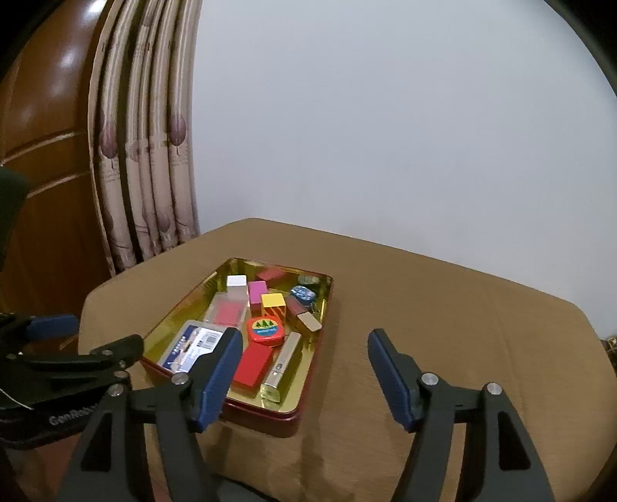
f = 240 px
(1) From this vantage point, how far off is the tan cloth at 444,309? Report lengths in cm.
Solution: 36.1 cm
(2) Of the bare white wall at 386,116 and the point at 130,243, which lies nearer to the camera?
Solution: The bare white wall at 386,116
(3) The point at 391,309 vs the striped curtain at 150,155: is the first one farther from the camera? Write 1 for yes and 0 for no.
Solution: 0
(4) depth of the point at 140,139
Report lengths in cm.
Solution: 61.4 cm
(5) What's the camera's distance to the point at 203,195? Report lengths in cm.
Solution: 86.6 cm
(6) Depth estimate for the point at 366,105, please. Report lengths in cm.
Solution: 49.3 cm
